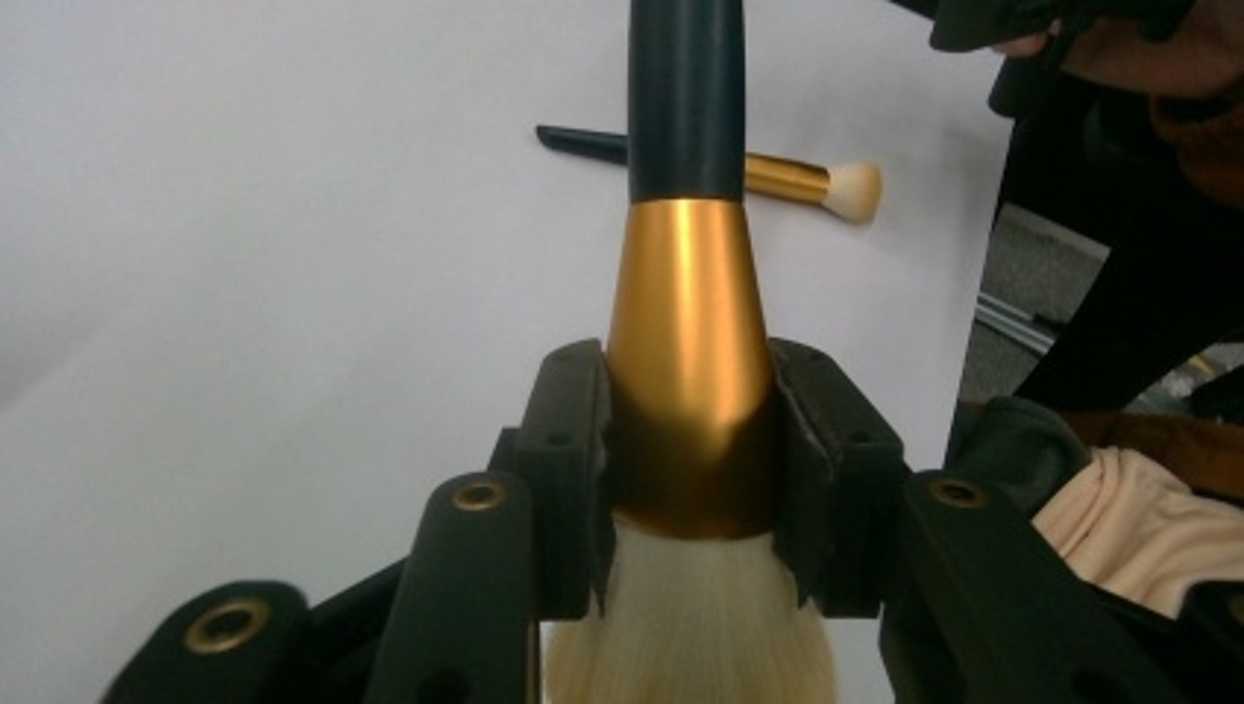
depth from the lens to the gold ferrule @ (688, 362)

I'd estimate 7.8 cm.

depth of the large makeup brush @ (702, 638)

I'd estimate 7.8 cm.

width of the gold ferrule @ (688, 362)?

roughly 2.0 cm

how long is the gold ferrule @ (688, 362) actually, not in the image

Best guess, 4.2 cm.

